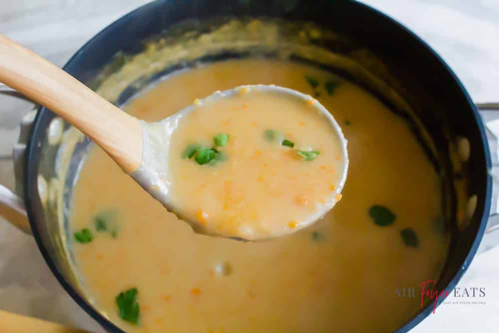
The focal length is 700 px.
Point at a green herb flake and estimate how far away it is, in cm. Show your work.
Pixel: (128, 305)
Endpoints: (126, 290), (132, 323)
Size in pixels = √((132 − 126)² + (323 − 290)²) = 34 px
True size ≈ 1.7 cm
Depth = focal length × true size / size in pixels = 700 × 1.7 / 34 = 35.0 cm
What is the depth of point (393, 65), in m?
0.397
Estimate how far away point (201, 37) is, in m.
0.417
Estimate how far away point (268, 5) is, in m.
0.401
